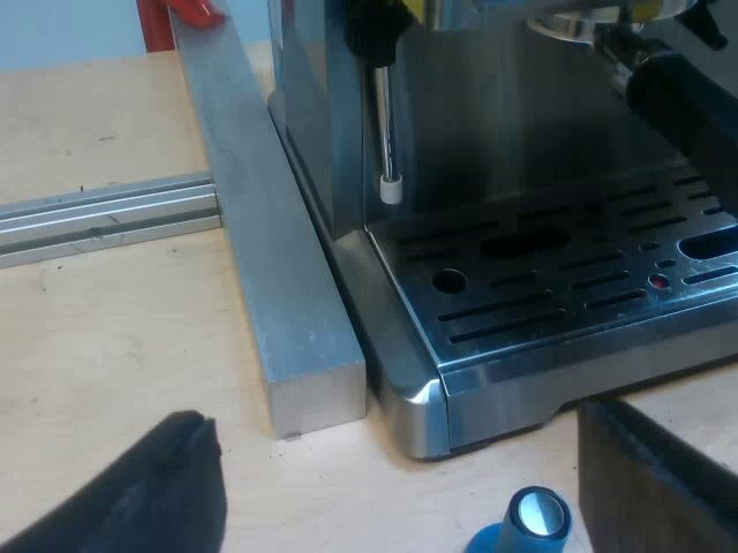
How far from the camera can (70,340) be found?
0.42 metres

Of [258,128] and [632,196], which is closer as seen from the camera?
[632,196]

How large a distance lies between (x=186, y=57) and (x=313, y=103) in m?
0.23

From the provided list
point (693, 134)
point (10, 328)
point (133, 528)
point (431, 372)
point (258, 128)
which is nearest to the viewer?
point (133, 528)

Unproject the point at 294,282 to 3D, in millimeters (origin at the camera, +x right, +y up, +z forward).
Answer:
(-47, 6, 391)

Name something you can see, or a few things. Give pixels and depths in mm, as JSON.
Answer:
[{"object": "espresso machine", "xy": [507, 105], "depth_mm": 393}]

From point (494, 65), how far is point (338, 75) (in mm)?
84

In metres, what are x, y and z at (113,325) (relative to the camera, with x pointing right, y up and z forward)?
(-0.163, -0.019, 0.434)

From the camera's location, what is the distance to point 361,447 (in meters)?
0.37

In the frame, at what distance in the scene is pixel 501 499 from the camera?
13.94 inches

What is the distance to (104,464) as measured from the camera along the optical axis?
36.6 centimetres

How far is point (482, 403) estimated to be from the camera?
0.35 metres

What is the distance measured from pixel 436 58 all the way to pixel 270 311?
0.515 ft

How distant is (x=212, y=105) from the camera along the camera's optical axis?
52.0 cm

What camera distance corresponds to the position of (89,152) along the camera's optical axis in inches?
21.67

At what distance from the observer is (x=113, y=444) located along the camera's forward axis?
37.5cm

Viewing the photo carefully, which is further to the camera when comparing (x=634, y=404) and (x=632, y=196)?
(x=632, y=196)

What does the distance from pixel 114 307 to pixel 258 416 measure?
13.0 cm
